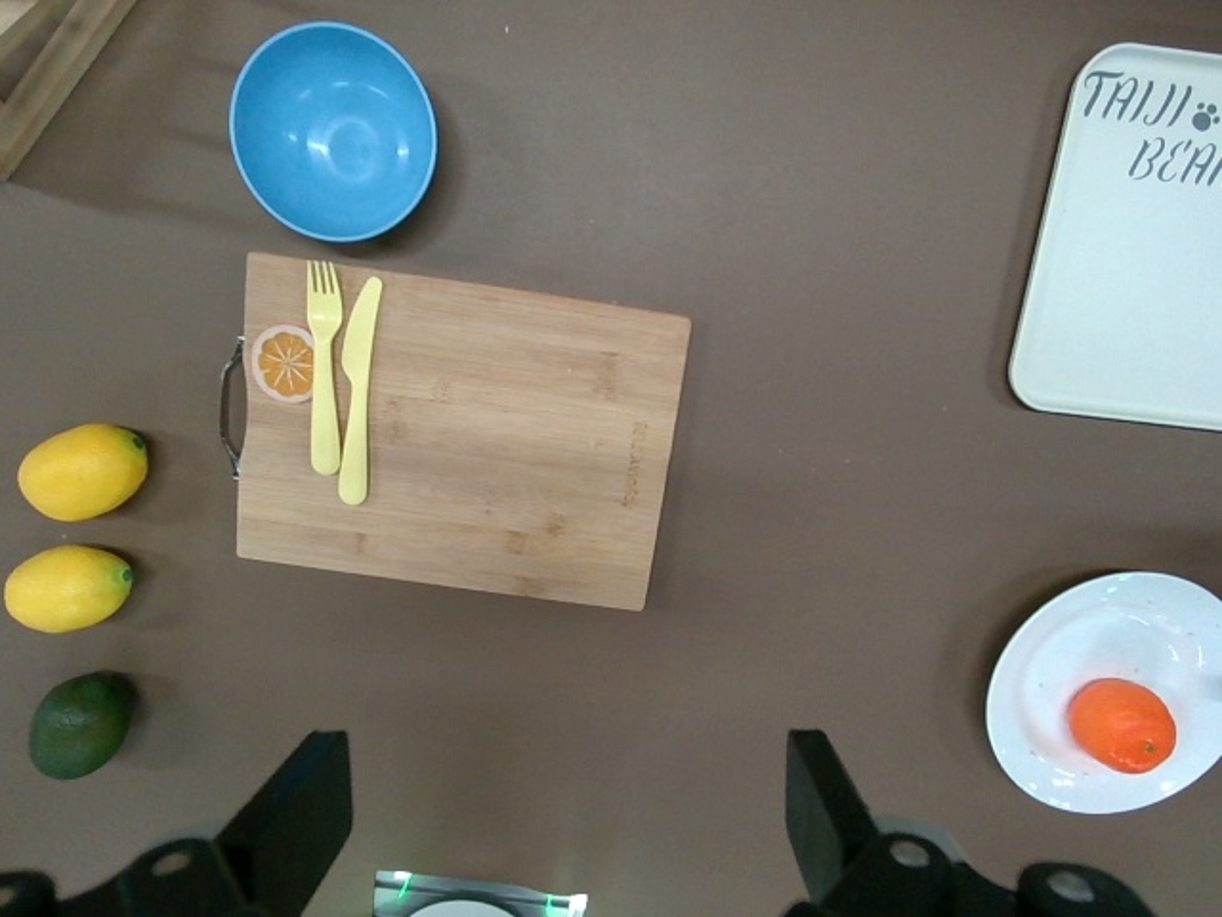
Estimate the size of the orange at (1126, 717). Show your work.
Real span ≈ 7.4 cm
Edge pixels: (1097, 759), (1148, 688)
Span in pixels = √((1148 − 1097)² + (759 − 688)²) = 87 px
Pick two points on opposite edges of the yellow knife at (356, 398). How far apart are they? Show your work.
Real span ≈ 16.5 cm
Edge pixels: (349, 503), (364, 288)
Span in pixels = √((364 − 349)² + (503 − 288)²) = 216 px
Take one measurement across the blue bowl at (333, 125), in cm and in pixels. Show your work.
Real span ≈ 13.5 cm
Edge pixels: (230, 132), (436, 132)
Span in pixels = 436 − 230 = 206 px
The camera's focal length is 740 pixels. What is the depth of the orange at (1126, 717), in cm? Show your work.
Distance from the camera = focal length × real span ÷ span in pixels = 740 × 7.4 ÷ 87 = 62.9 cm
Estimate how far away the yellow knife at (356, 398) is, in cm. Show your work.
Distance from the camera = focal length × real span ÷ span in pixels = 740 × 16.5 ÷ 216 = 56.5 cm
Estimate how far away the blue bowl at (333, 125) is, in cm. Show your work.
Distance from the camera = focal length × real span ÷ span in pixels = 740 × 13.5 ÷ 206 = 48.5 cm
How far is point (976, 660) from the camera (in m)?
0.637
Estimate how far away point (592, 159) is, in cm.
54.0
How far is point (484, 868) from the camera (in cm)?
67.0
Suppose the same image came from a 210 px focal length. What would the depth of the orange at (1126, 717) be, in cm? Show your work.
Distance from the camera = focal length × real span ÷ span in pixels = 210 × 7.4 ÷ 87 = 17.9 cm
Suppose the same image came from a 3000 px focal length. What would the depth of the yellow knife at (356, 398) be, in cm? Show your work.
Distance from the camera = focal length × real span ÷ span in pixels = 3000 × 16.5 ÷ 216 = 229.2 cm
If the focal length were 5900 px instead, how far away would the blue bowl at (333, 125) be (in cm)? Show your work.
Distance from the camera = focal length × real span ÷ span in pixels = 5900 × 13.5 ÷ 206 = 386.7 cm
